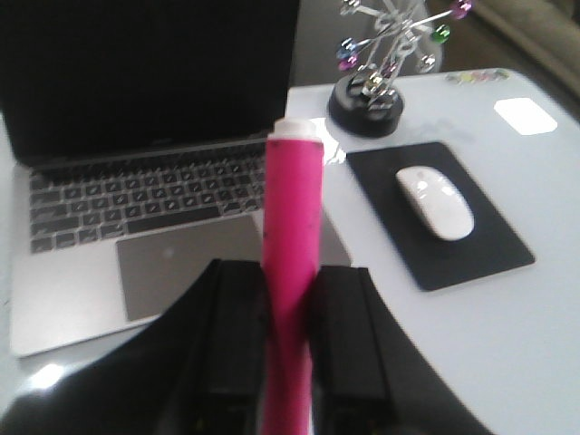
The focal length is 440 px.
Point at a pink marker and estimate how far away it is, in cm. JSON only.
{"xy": [294, 151], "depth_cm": 10.2}
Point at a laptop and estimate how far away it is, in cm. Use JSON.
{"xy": [141, 106], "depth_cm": 48.1}
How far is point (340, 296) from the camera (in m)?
0.100
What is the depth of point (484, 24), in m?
1.278
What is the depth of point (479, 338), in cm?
43.7
